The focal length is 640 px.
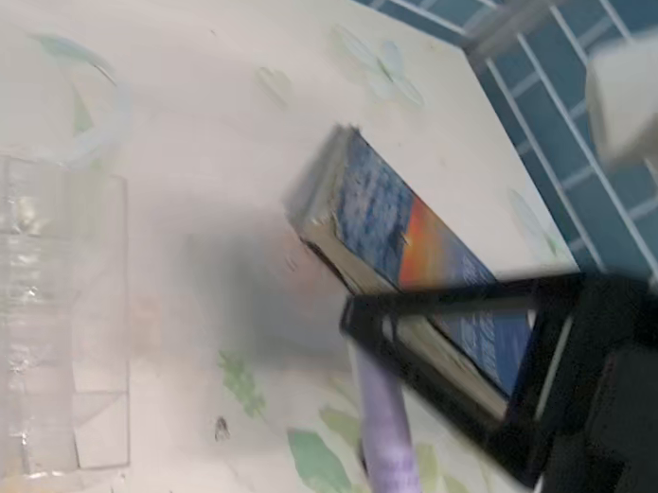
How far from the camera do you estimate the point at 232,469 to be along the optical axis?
11.76 inches

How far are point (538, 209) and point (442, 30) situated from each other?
8.78 inches

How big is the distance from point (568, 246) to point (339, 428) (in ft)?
1.685

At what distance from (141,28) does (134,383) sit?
0.236 m

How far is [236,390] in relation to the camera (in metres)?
0.322

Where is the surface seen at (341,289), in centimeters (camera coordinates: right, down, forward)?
(0.3, 2.7, 42.8)

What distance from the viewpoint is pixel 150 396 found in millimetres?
283

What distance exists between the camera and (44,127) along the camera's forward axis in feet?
1.006

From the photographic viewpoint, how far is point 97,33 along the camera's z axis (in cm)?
37.5

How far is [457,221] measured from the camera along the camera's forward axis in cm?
59.8

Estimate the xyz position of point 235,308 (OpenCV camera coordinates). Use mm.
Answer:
(-53, 33, 349)

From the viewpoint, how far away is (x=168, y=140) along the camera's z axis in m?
0.376

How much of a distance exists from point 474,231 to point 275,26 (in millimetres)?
238

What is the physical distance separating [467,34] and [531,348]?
672 mm

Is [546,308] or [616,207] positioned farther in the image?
[616,207]

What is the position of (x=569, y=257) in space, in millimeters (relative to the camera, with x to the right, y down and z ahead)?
(224, 13, 736)

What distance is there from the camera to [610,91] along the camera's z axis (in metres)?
0.214

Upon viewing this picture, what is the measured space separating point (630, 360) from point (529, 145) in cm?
67.1

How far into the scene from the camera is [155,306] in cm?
30.8
